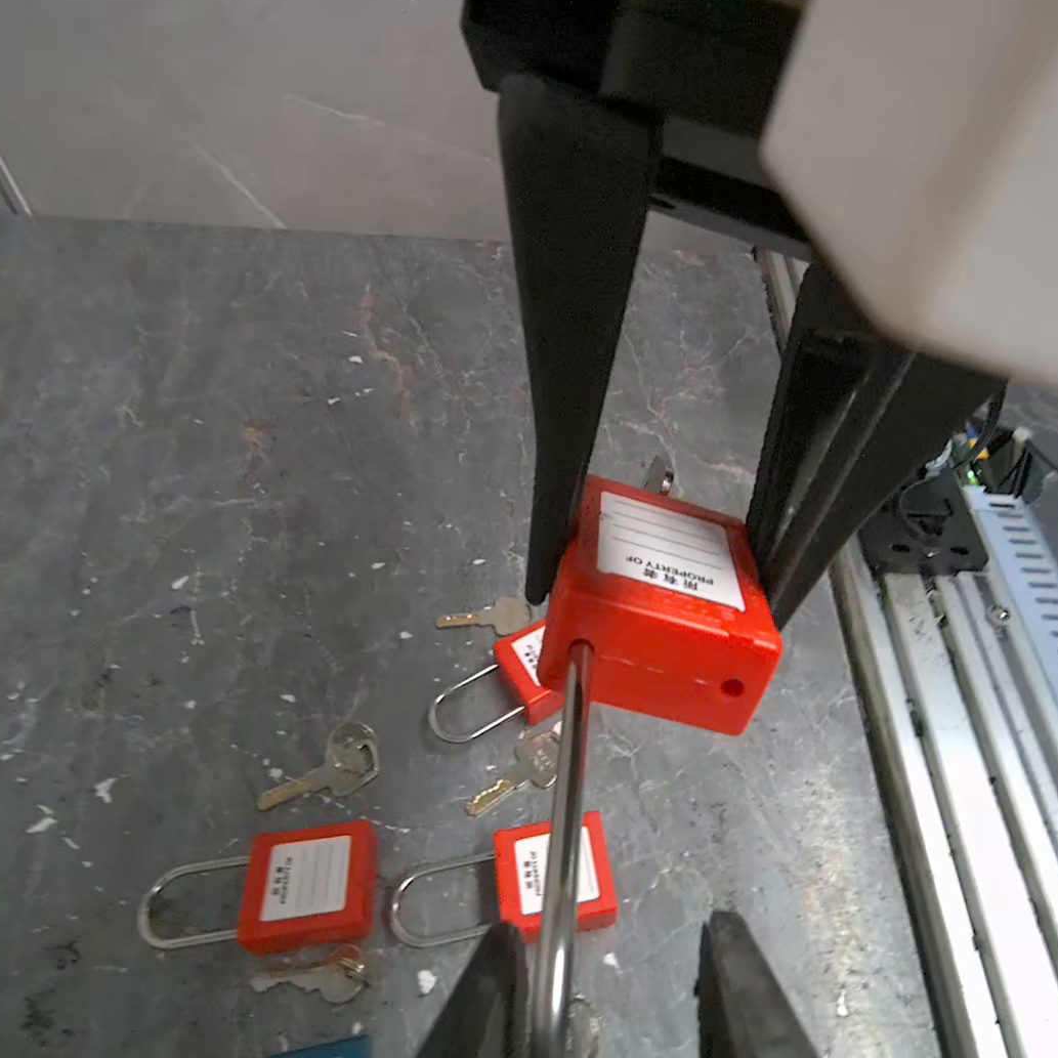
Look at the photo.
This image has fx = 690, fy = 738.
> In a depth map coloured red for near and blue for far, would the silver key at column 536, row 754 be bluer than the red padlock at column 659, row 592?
yes
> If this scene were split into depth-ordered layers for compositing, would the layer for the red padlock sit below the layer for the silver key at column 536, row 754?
no
